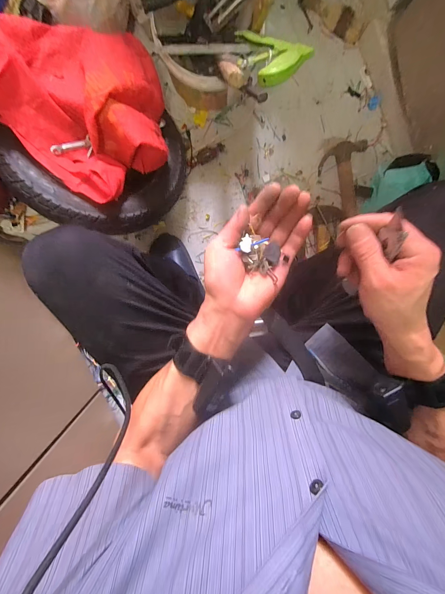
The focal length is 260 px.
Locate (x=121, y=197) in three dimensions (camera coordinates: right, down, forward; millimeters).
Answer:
(-218, -215, 559)

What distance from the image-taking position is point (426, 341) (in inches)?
10.52

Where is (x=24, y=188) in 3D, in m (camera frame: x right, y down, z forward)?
(-0.371, -0.204, 0.487)

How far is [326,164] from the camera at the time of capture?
0.722 meters

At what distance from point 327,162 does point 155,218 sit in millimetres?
501

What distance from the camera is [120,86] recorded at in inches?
18.09

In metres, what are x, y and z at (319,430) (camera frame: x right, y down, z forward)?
(0.097, 0.134, 0.259)

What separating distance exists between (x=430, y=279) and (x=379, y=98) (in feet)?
2.332

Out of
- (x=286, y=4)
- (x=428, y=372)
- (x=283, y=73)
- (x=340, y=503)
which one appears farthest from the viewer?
(x=286, y=4)

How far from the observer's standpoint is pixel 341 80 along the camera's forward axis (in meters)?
0.685

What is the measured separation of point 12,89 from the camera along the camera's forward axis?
445mm

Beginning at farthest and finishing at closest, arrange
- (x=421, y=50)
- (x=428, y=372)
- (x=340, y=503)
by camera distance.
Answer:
(x=421, y=50), (x=428, y=372), (x=340, y=503)

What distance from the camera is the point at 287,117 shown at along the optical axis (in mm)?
696

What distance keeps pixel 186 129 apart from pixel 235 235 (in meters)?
0.563

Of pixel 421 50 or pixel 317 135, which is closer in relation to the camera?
pixel 421 50

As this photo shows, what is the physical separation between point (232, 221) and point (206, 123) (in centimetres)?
55.5

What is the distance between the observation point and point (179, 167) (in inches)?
24.69

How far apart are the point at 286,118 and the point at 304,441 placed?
76.7 centimetres

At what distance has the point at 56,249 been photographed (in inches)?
11.78

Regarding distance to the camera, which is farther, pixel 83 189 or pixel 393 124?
pixel 393 124

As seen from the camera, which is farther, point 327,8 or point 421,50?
point 327,8

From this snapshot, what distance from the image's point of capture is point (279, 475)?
8.54 inches

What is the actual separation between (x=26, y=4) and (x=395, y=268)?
83.1cm
